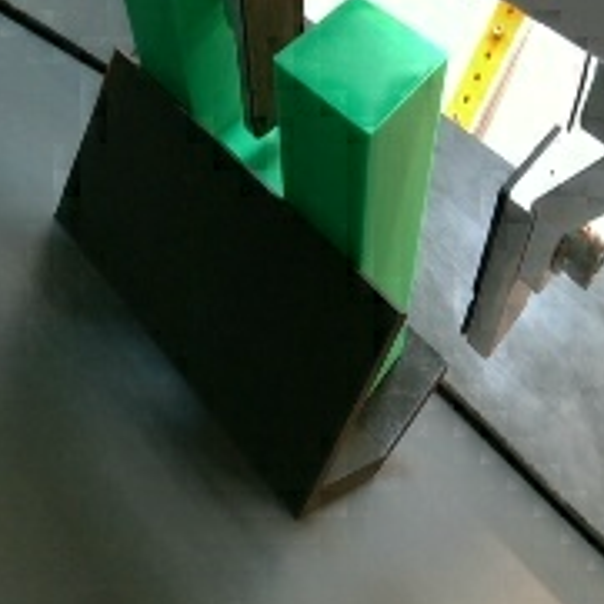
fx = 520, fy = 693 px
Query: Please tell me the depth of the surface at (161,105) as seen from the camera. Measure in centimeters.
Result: 16.5 centimeters.
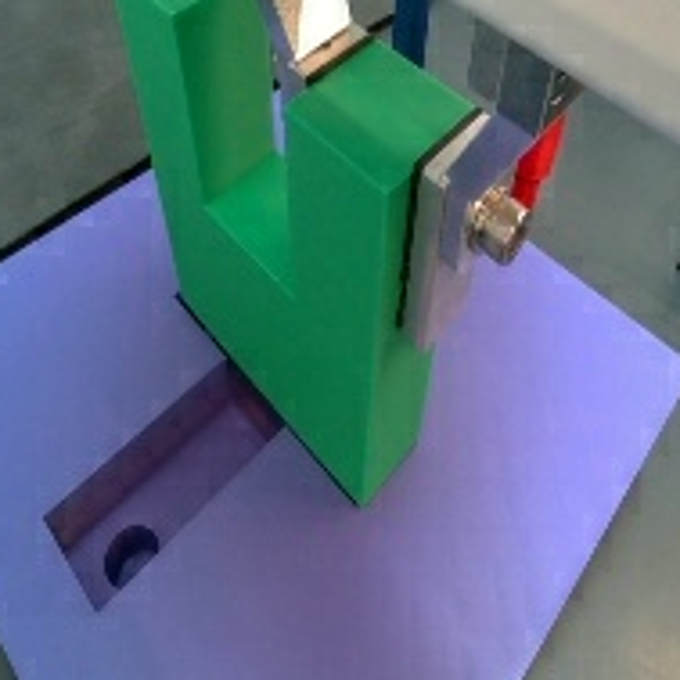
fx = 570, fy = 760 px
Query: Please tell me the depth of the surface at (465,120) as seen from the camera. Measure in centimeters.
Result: 12.2 centimeters.
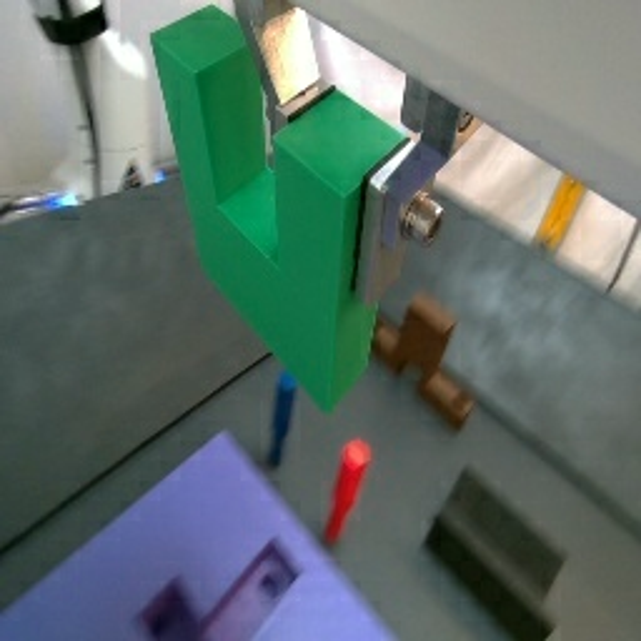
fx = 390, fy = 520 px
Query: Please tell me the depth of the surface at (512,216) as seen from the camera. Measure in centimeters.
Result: 66.1 centimeters.
